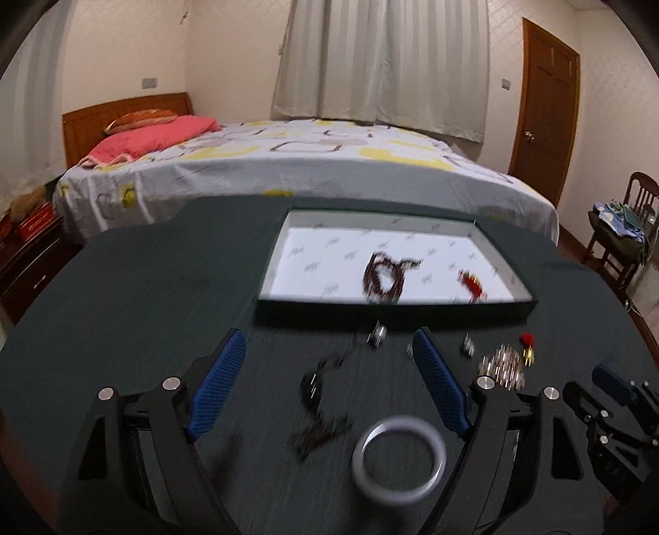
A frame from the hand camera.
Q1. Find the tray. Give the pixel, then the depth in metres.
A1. (x=272, y=267), 0.29 m

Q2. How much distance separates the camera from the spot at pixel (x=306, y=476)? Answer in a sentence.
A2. The spot at pixel (x=306, y=476) is at a depth of 0.13 m.

